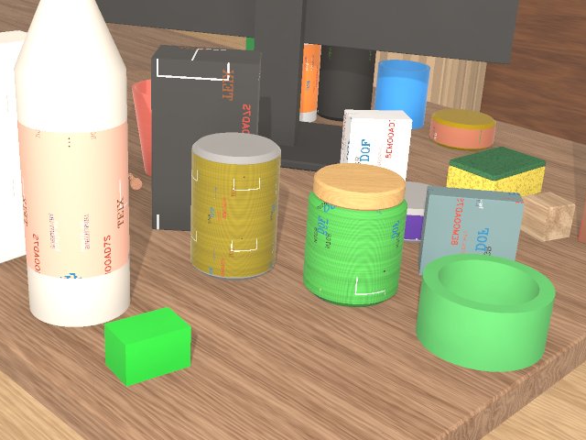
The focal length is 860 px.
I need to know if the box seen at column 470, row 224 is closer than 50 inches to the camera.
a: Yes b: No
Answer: a
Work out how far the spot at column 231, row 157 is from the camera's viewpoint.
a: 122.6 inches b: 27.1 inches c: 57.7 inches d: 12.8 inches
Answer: b
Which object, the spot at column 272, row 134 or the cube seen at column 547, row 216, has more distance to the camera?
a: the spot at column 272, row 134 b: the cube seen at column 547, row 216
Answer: a
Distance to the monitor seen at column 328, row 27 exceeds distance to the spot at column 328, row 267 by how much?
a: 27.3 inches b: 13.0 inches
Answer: b
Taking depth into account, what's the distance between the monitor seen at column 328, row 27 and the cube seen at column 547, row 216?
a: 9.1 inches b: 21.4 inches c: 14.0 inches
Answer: c
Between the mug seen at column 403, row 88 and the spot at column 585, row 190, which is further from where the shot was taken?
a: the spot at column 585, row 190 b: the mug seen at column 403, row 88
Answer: b
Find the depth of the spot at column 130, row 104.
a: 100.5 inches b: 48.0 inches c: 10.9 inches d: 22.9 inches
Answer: b
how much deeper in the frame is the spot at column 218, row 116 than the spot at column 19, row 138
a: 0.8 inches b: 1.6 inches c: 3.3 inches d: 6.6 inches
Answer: d
